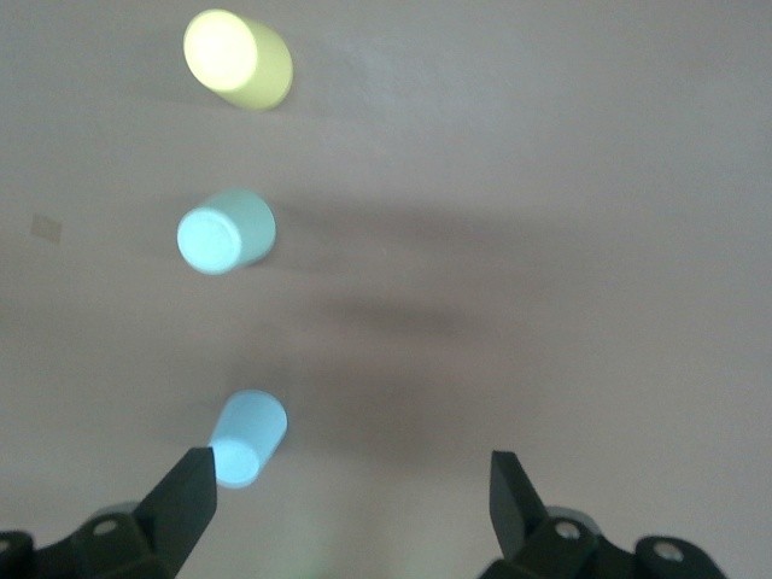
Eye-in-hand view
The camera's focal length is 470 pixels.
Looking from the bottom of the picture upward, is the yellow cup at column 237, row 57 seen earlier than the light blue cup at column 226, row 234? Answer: no
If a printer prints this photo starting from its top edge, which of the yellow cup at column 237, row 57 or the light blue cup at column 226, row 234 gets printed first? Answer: the yellow cup
